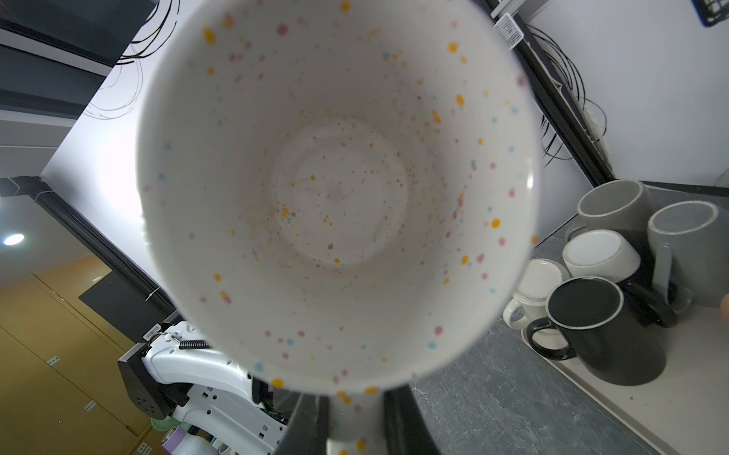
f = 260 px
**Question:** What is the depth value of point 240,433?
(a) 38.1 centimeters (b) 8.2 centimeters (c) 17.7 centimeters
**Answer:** (a)

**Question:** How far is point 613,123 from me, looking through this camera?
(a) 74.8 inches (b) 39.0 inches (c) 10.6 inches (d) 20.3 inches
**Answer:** (d)

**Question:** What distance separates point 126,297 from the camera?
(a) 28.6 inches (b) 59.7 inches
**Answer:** (a)

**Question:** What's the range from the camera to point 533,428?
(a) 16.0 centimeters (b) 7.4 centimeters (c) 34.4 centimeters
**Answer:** (c)

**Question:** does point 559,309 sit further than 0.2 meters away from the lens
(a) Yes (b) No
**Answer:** (a)

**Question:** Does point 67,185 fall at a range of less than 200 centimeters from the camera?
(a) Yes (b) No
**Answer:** (a)

